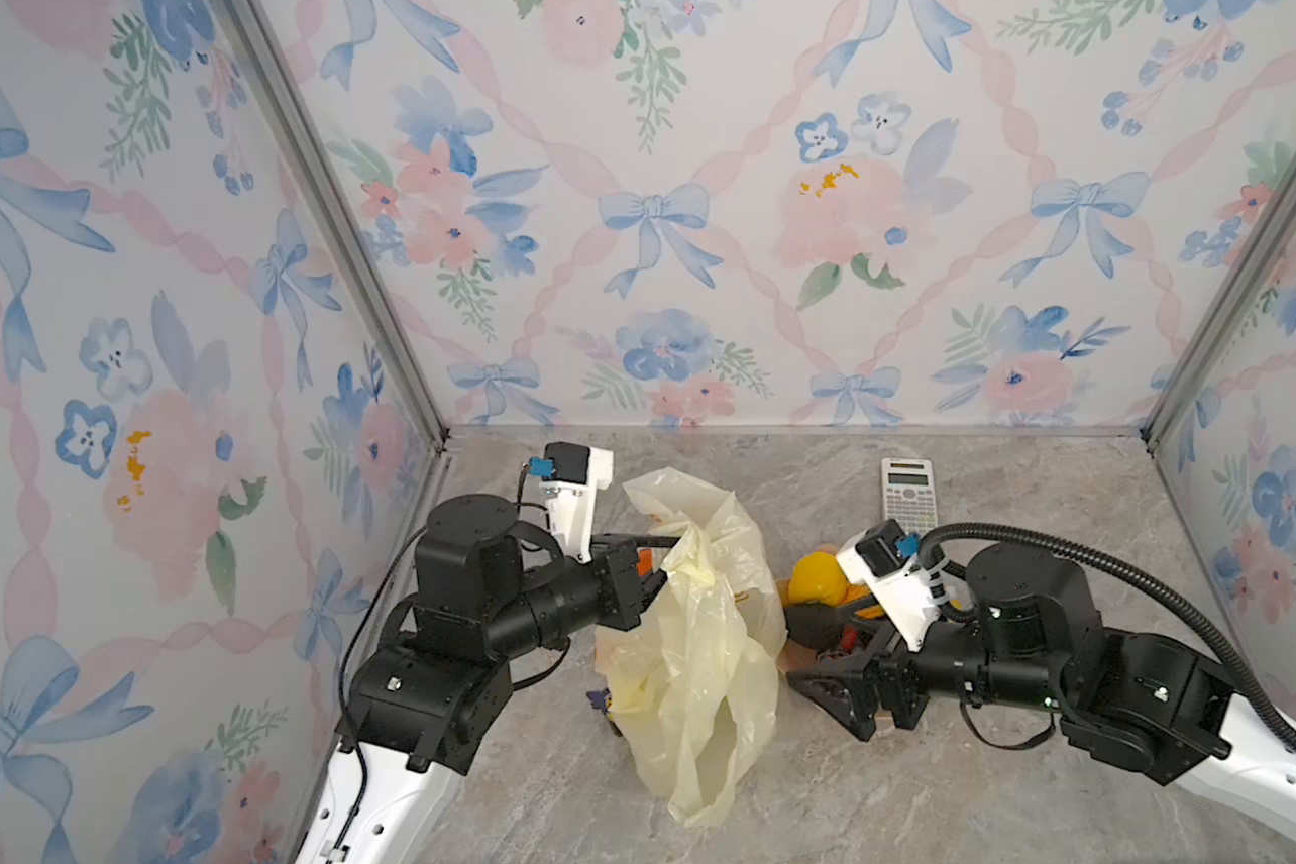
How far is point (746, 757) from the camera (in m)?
0.669
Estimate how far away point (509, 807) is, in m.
0.860
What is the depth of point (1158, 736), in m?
0.454
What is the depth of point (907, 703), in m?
0.558
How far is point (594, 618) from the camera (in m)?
0.583
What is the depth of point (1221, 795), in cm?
46.3
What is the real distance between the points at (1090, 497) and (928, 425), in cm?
28.5
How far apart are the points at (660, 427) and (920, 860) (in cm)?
77.1
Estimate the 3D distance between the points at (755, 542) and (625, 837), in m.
0.404
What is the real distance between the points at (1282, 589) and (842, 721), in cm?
75.4
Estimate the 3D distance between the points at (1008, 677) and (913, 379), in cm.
77.2
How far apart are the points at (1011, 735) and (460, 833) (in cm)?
65.6
